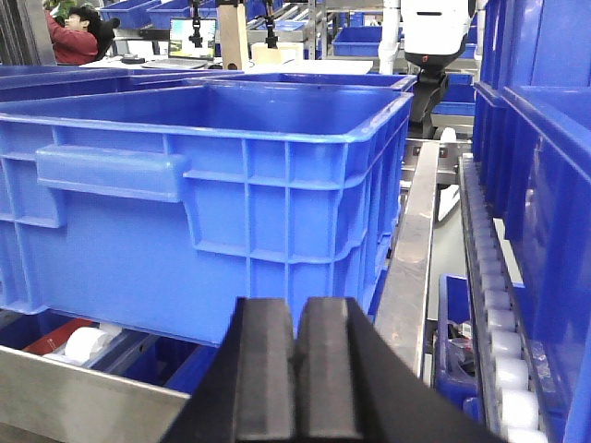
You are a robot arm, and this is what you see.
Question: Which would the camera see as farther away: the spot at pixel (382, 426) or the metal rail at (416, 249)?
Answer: The metal rail at (416, 249)

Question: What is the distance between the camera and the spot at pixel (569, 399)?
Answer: 0.272 m

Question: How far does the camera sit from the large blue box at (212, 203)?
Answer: 0.290 m

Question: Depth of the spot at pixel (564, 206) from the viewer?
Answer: 0.309 m

